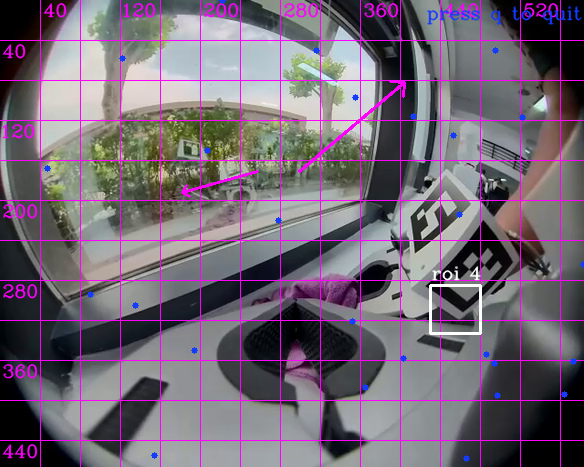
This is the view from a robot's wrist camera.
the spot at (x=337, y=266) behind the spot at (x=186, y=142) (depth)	0.124 meters
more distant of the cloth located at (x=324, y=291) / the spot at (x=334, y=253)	The spot at (x=334, y=253)
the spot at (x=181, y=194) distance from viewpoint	0.169 meters
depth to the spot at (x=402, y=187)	0.411 meters
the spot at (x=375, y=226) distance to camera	0.434 meters
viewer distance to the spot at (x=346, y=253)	0.308 meters
